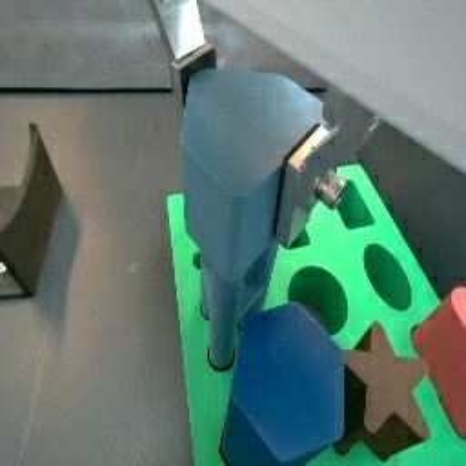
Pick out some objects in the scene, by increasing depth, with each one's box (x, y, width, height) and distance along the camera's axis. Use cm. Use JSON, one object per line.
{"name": "blue hexagonal block", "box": [222, 304, 122, 162], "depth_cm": 11.1}
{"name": "brown star block", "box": [335, 322, 95, 139], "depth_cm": 15.9}
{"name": "brown star block", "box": [411, 288, 55, 151], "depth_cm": 20.7}
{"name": "green board with holes", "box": [167, 166, 299, 300], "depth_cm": 26.9}
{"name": "black curved part", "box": [0, 124, 62, 175], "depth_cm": 28.1}

